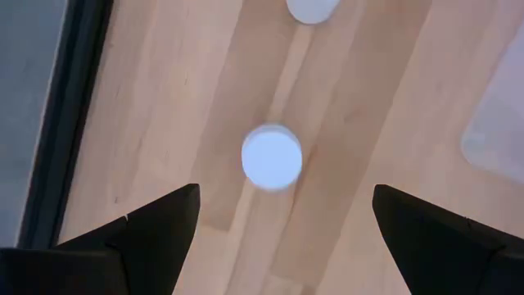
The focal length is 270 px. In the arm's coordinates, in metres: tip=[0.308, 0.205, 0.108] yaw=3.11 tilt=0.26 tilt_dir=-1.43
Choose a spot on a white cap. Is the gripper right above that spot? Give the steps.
White cap: pixel (272, 151)
Spot straight below the gripper: (285, 174)
Gap right in the picture ~ -0.008 m
Gap up in the picture ~ 0.014 m
Picture right, in the arm's axes = (cos(yaw), sin(yaw)) = (cos(3.11), sin(3.11)) = (-1.000, 0.032)
Picture up, in the arm's axes = (-sin(yaw), cos(yaw)) = (-0.032, -1.000)
Move = gap right * picture right + gap up * picture up = -0.008 * (-1.000, 0.032) + 0.014 * (-0.032, -1.000) = (0.008, -0.014) m
Target = tip + move = (0.308, 0.205) + (0.008, -0.014) = (0.316, 0.191) m
Length of the move = sqrt(0.008**2 + (-0.014)**2) = 0.016 m
Lined up (within 0.02 m)? 0.016 < 0.02, so yes
